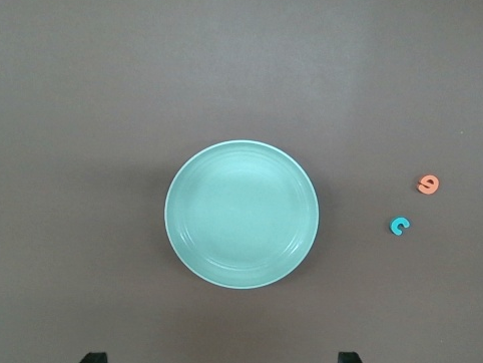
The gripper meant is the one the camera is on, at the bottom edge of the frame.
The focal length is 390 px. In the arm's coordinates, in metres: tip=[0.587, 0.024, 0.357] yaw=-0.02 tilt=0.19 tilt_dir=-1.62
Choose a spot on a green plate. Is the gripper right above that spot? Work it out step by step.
Green plate: at (242, 209)
Spot straight below the gripper: (241, 185)
Gap right in the image ~ 0.000 m
Gap up in the image ~ -0.031 m
Image right, in the arm's axes = (cos(yaw), sin(yaw)) = (cos(-0.02), sin(-0.02)) = (1.000, -0.020)
Image up, in the arm's axes = (-sin(yaw), cos(yaw)) = (0.020, 1.000)
Move = gap right * image right + gap up * image up = 0.000 * (1.000, -0.020) + (-0.031) * (0.020, 1.000) = (-0.001, -0.031) m
Goal = tip + move = (0.587, 0.024) + (-0.001, -0.031) = (0.586, -0.007) m
Length of the move = sqrt((-0.001)**2 + (-0.031)**2) = 0.031 m
Lined up (within 0.02 m)? 0.031 >= 0.02, so no
